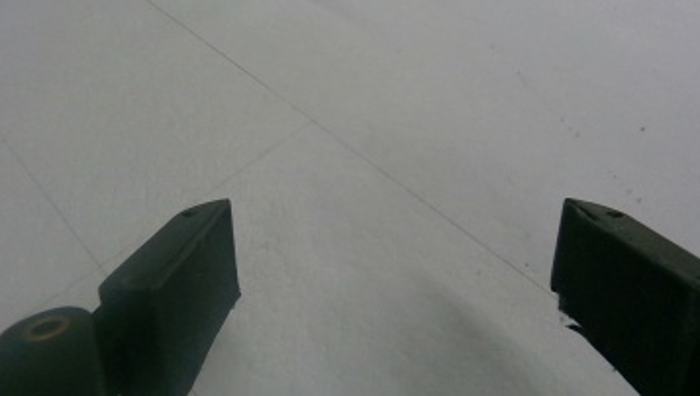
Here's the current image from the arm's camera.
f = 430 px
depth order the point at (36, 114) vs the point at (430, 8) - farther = point at (430, 8)
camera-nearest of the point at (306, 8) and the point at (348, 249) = point at (348, 249)
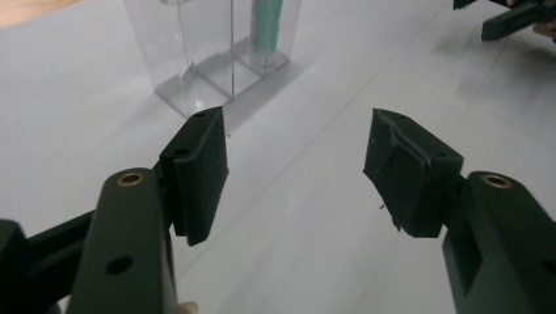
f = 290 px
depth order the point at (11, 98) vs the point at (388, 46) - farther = point at (388, 46)
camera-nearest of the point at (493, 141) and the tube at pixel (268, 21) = tube at pixel (268, 21)
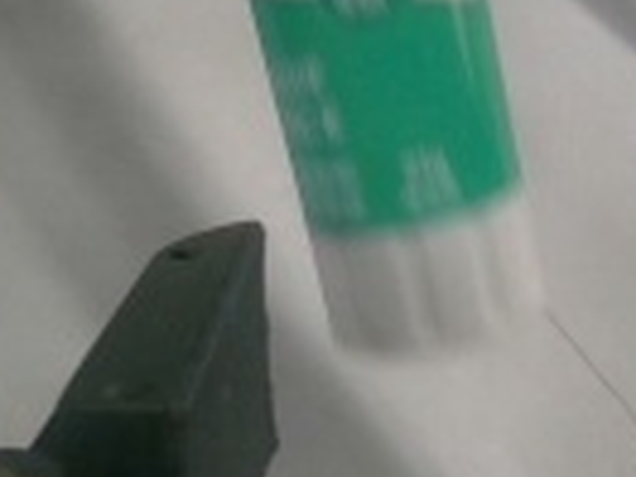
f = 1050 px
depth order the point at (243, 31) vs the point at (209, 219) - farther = point at (243, 31)
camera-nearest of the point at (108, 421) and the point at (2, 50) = point at (108, 421)
